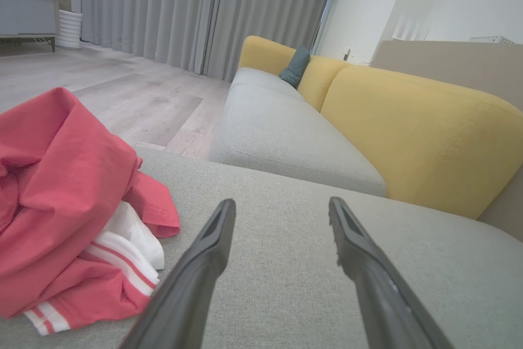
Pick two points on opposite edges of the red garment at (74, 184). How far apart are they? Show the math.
Actual span ≈ 18.6 cm
Opposite edges: (74, 96), (74, 327)
Apparent span = 327 − 96 = 231 px
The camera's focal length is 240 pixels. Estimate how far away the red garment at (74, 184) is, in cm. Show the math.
Distance from the camera = focal length × actual span ÷ apparent span = 240 × 18.6 ÷ 231 = 19.3 cm
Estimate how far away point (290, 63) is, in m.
2.449
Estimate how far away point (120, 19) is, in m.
2.965
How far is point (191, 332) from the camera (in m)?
0.061
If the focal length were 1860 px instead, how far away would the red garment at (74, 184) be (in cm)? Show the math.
Distance from the camera = focal length × actual span ÷ apparent span = 1860 × 18.6 ÷ 231 = 149.8 cm
